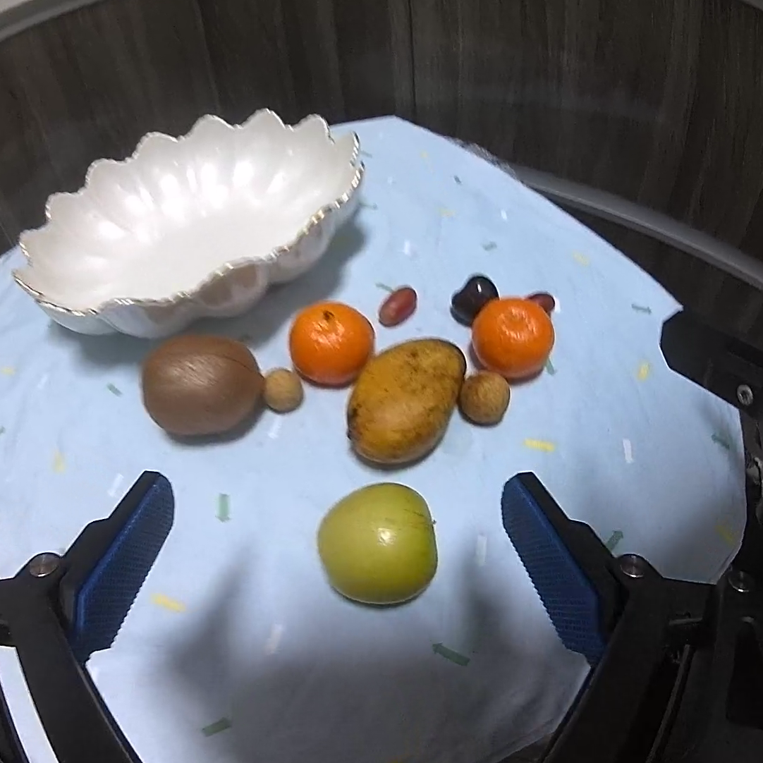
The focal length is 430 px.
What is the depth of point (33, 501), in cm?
20.0
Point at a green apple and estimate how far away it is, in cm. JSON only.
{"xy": [377, 544], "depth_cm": 13.8}
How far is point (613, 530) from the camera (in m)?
0.16
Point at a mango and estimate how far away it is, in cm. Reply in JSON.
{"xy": [404, 403], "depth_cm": 18.4}
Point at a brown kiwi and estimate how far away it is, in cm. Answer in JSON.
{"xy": [199, 385], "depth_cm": 19.7}
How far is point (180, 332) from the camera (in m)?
0.28
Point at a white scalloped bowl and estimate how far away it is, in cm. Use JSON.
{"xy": [173, 228], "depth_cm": 37.0}
